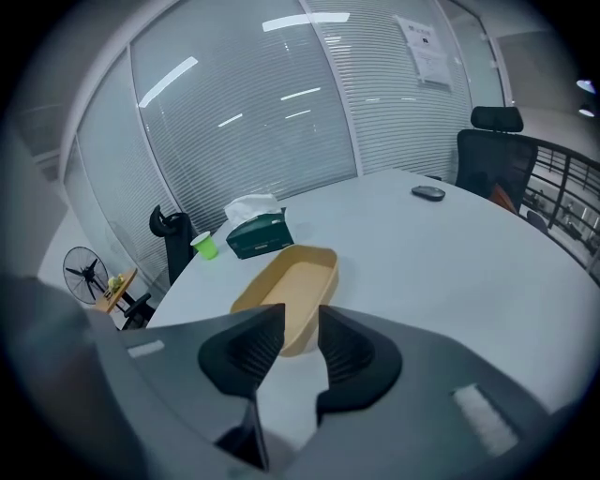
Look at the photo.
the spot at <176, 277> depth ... 67.1 centimeters
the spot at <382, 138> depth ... 58.8 centimeters
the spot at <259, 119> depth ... 53.9 centimeters
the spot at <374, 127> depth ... 56.3 centimeters
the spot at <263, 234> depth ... 31.2 centimeters
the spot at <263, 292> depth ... 22.0 centimeters
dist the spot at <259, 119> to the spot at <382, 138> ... 62.6 centimeters
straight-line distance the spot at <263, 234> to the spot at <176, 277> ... 79.9 centimeters
